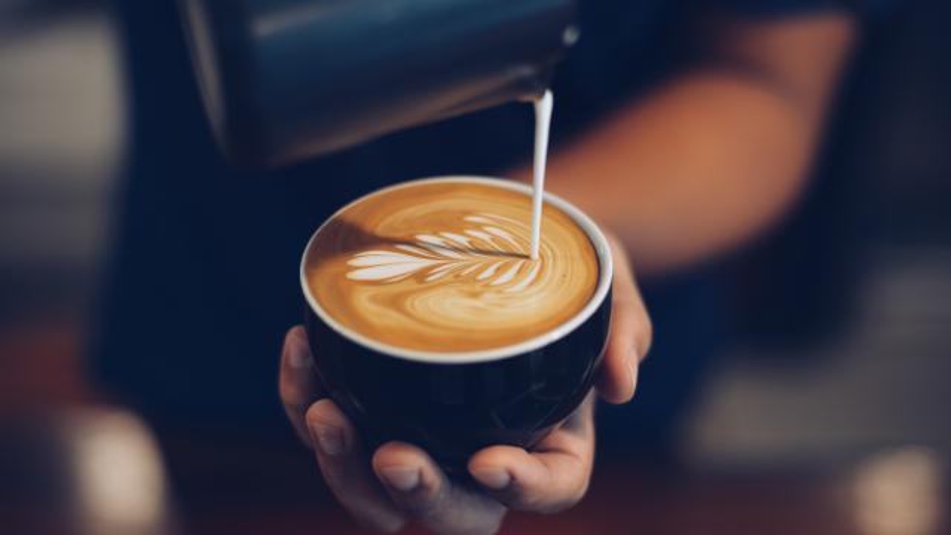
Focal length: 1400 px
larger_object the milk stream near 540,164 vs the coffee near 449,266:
the coffee
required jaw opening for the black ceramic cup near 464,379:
9.0 centimeters
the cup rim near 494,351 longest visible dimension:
10.2 centimeters
